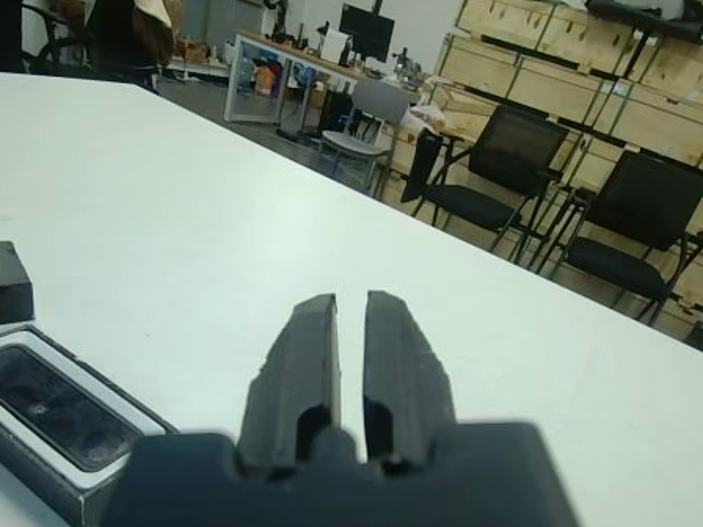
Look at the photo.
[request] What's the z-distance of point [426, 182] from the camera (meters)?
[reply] I'd estimate 2.678 meters.
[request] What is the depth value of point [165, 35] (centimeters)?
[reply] Roughly 237.8 centimeters.
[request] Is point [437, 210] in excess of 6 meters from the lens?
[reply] No.
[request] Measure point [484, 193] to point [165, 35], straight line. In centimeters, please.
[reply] Somewhere around 190.6 centimeters.
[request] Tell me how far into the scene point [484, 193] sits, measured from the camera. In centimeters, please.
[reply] 292.0 centimeters or so.
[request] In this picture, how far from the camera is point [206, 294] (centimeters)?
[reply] 34.9 centimeters from the camera.
